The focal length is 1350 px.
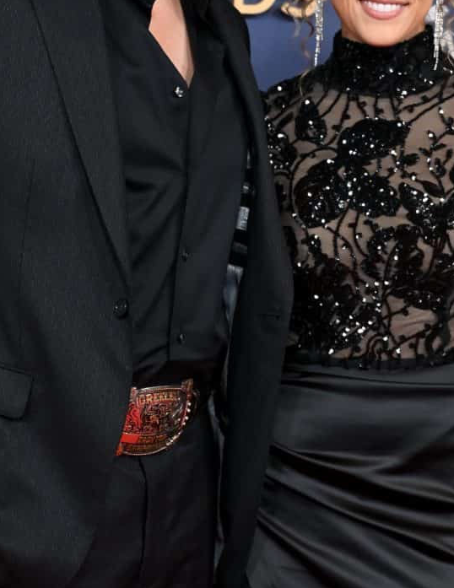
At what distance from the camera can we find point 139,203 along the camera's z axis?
159cm

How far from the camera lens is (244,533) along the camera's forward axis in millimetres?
1792

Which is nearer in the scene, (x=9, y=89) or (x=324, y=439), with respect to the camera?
(x=9, y=89)

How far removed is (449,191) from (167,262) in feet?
1.34

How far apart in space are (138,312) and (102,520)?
250 millimetres

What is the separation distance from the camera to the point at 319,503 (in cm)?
179

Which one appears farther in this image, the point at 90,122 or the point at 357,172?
the point at 357,172

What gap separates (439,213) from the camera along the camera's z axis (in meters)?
1.76

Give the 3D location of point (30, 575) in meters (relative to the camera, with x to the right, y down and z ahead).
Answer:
(-0.22, 0.32, 1.55)

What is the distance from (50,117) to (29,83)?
4cm

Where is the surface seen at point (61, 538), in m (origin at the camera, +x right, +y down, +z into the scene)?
(-0.19, 0.28, 1.55)

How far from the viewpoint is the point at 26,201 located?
1.52 metres

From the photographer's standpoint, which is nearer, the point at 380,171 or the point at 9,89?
the point at 9,89

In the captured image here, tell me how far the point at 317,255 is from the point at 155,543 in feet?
1.41

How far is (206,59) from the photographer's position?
1.75m

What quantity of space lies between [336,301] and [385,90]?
1.00 feet

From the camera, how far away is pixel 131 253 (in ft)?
5.15

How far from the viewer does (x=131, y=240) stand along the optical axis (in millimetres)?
1579

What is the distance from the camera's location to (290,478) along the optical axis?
1.80 meters

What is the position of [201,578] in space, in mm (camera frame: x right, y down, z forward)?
(-34, 370, 1768)

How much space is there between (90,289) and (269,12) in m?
1.08
